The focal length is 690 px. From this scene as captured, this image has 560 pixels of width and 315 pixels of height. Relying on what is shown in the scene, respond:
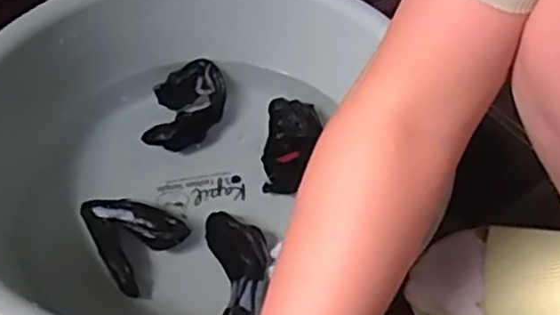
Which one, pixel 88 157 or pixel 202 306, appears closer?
pixel 202 306

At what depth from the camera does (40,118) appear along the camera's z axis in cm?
61.0

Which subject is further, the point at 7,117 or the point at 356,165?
the point at 7,117

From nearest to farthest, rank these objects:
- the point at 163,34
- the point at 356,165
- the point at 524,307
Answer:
the point at 356,165 < the point at 524,307 < the point at 163,34

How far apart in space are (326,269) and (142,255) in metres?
0.276

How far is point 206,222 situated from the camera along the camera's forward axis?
0.590 meters

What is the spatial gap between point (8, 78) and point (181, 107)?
170 mm

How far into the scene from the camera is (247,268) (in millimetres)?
545

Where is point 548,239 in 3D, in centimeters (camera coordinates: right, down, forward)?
(21.7, 6.6, 56.4)

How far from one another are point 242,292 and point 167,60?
27.0 cm

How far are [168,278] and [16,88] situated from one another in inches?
8.20

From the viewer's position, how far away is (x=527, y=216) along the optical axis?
0.656 meters

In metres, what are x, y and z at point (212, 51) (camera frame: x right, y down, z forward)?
(-0.070, -0.109, 0.702)

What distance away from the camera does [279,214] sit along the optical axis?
60.2 cm

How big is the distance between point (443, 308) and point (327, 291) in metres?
0.266

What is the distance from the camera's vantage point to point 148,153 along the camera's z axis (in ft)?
2.095

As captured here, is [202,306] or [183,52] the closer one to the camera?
[202,306]

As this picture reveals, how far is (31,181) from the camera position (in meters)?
0.613

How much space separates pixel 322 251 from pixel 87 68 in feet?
1.289

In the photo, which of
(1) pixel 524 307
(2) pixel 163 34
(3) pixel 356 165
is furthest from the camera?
(2) pixel 163 34

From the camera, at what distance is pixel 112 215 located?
1.873ft

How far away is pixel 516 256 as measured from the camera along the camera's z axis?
22.02 inches

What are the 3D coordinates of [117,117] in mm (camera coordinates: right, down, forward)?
(-159, -40, 669)
